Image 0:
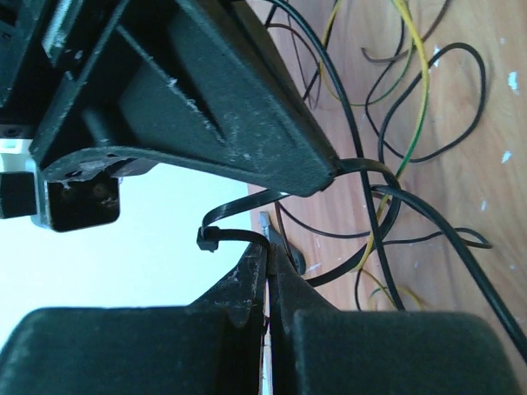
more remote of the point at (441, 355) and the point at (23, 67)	point at (23, 67)
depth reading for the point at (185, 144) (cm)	11.8
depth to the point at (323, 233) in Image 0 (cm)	29.8
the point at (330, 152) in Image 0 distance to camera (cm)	9.8
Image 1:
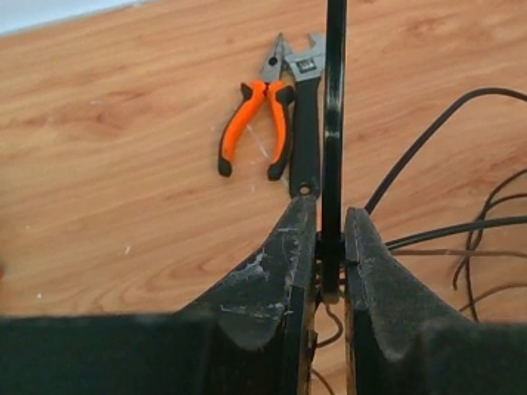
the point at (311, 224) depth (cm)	12.6
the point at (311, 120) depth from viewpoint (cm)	48.1
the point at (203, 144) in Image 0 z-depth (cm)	11.4
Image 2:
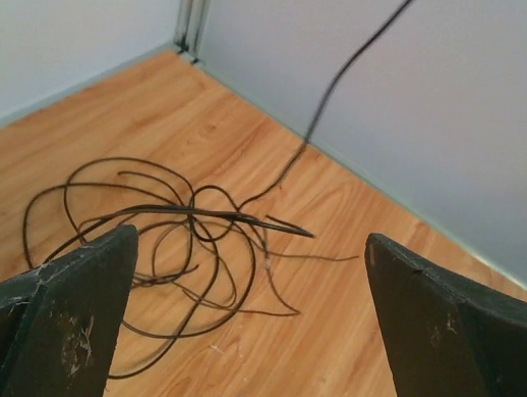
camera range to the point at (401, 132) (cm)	55.4
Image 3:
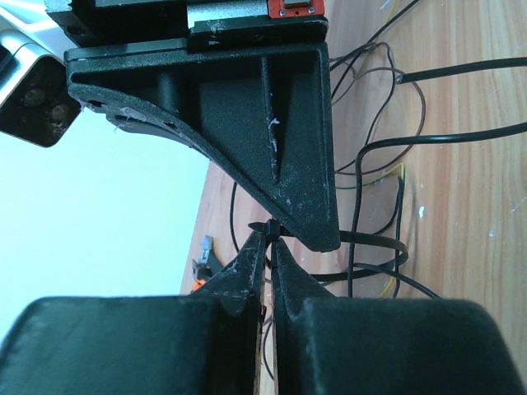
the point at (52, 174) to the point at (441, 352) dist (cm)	72.0
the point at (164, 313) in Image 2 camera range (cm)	35.7
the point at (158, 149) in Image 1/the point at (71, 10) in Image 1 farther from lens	point at (71, 10) in Image 1
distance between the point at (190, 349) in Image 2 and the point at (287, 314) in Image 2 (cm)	10.0
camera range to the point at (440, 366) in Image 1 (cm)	3.2
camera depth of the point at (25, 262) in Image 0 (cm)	58.9
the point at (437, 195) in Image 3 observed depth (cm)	17.4
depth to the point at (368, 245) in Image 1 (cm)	11.2
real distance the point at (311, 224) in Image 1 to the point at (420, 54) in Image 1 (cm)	44.3
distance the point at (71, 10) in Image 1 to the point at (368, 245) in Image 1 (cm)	59.2
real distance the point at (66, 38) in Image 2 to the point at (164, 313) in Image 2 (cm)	34.0
